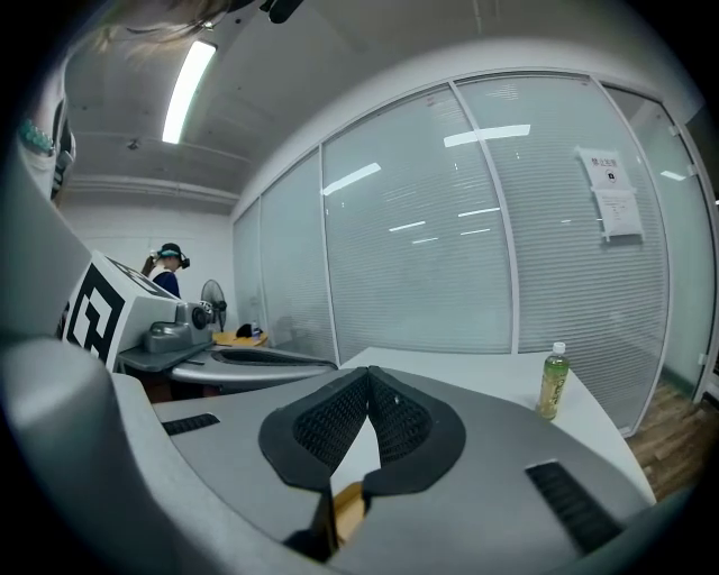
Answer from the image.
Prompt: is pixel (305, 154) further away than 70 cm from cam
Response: yes

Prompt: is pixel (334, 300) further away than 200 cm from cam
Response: no

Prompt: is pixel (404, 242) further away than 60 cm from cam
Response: yes

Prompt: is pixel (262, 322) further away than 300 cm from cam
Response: no

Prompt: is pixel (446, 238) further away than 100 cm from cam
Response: no

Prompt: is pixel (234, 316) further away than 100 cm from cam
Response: yes

